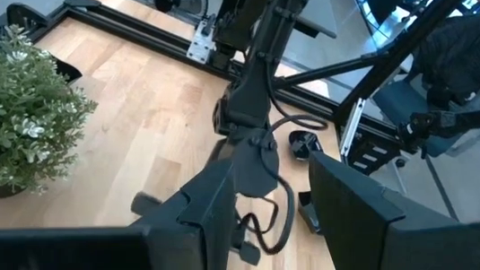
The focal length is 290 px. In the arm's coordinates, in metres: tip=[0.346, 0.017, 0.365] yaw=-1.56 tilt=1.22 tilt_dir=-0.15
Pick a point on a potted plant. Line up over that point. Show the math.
Potted plant: at (20, 111)
Spot straight below the gripper: below the picture
Gap right in the picture: about -0.170 m
Gap up in the picture: about 0.144 m
Picture right, in the arm's axes = (cos(yaw), sin(yaw)) = (cos(-1.56), sin(-1.56)) = (0.011, -1.000)
Picture up, in the arm's axes = (-sin(yaw), cos(yaw)) = (1.000, 0.011)
Move = gap right * picture right + gap up * picture up = -0.170 * (0.011, -1.000) + 0.144 * (1.000, 0.011) = (0.142, 0.172) m
Target = tip + move = (0.346, 0.017) + (0.142, 0.172) = (0.488, 0.189) m
Length of the move = sqrt(0.142^2 + 0.172^2) = 0.223 m
Already lined up (within 0.02 m)? 0.223 >= 0.02, so no
